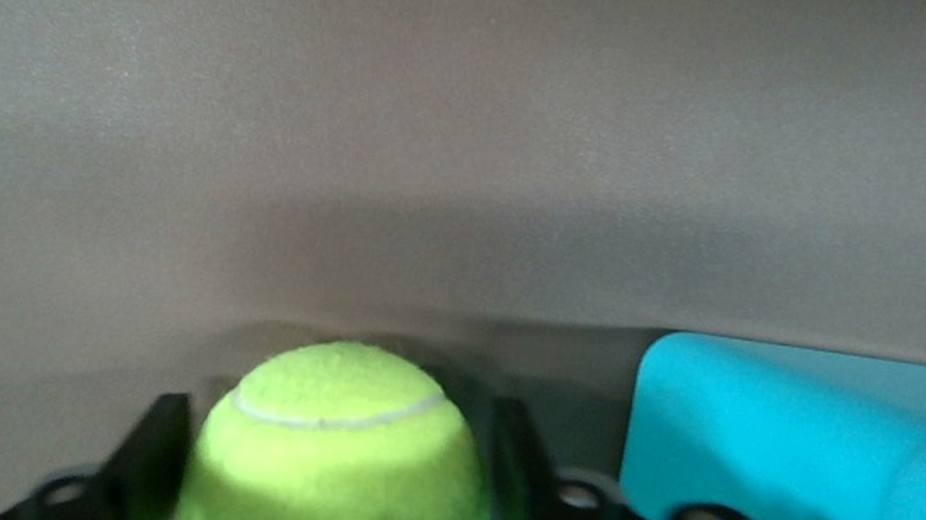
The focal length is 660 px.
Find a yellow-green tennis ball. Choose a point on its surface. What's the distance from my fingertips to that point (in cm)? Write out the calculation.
Where the fingertips would meet: at (346, 424), depth: about 16.4 cm
Yellow-green tennis ball: at (335, 471), depth: about 12.7 cm
Ahead = object depth - fingertip depth = 12.7 - 16.4 = -3.7 cm
Right of the fingertips: about 0.0 cm
Down from the fingertips: about -0.4 cm
Straight-line distance = sqrt(ahead^2 + right^2 + down^2) = sqrt((-3.7)^2 + 0.0^2 + (-0.4)^2) = 3.7 cm
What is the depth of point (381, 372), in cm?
14.9
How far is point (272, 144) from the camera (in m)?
0.17
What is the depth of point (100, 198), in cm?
16.1
